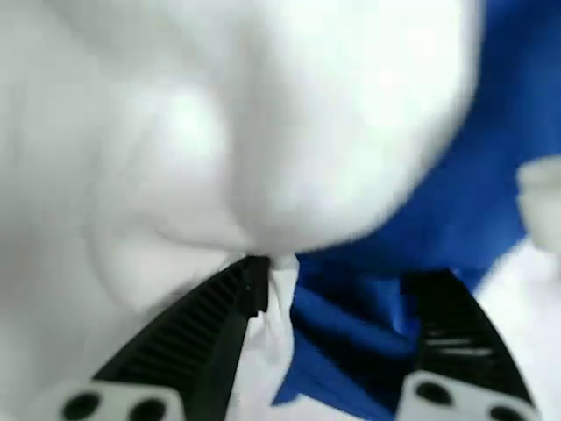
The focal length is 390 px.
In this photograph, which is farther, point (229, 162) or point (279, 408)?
point (279, 408)

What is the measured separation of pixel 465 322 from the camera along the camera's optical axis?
0.343 feet

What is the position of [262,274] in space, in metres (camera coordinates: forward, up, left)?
(0.140, -0.023, 0.007)

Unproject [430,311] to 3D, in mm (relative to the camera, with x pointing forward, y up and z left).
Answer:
(110, -28, -42)

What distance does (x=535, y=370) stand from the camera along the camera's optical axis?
0.471 feet

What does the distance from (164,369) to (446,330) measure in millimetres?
71

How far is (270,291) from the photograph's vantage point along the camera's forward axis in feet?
0.463

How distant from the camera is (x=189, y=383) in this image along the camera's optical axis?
90 millimetres

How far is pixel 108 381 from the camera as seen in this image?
0.087m

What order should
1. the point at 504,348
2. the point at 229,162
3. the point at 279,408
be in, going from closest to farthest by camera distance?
1. the point at 504,348
2. the point at 229,162
3. the point at 279,408

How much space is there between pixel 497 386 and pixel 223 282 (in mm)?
79

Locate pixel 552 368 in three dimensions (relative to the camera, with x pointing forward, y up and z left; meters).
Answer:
(0.143, -0.058, -0.098)

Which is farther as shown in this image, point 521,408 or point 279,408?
point 279,408

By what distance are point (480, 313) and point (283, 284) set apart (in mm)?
61

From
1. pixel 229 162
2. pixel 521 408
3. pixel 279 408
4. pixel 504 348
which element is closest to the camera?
pixel 521 408

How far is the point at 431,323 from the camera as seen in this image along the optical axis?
106 millimetres

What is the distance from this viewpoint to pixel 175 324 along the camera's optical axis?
108 mm

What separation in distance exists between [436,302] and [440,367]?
0.027 metres

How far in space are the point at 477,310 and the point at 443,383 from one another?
0.034 m

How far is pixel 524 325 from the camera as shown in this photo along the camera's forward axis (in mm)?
139

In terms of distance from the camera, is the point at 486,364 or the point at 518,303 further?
the point at 518,303

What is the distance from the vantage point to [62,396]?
0.079 meters

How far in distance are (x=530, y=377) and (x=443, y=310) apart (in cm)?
6.6
